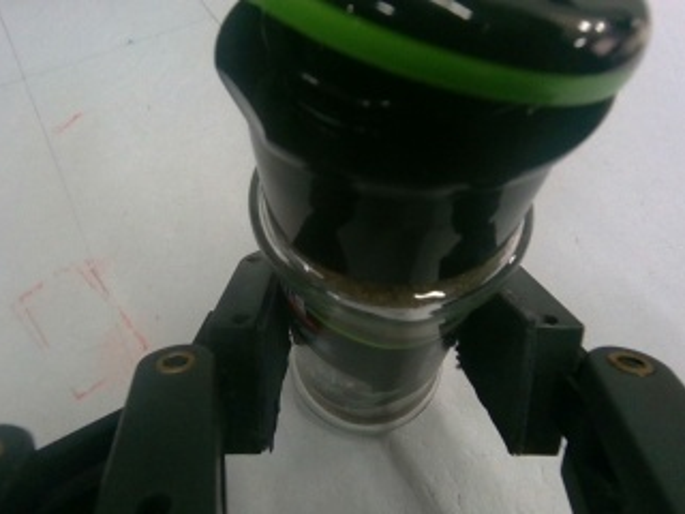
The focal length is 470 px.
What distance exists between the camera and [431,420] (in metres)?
0.13

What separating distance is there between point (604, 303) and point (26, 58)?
0.26 meters

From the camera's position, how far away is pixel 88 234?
0.521 ft

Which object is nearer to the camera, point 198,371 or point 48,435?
point 198,371

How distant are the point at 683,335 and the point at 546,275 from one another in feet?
0.14

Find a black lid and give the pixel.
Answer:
(435, 65)

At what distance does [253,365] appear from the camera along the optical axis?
0.07 meters

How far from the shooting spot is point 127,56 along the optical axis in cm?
21.1

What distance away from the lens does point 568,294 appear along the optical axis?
0.15m

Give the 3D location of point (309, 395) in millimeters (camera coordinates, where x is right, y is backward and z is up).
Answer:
(-9, -118, -35)

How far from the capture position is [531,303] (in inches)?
3.08

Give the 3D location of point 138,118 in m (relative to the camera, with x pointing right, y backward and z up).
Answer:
(-0.085, -0.190, 0.057)

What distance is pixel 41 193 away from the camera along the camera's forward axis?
168 mm

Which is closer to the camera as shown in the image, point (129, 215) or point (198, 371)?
point (198, 371)

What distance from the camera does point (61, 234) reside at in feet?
0.52

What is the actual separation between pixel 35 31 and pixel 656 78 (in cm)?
28.9

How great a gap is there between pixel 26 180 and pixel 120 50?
0.08 m

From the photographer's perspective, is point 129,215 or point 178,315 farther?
point 129,215
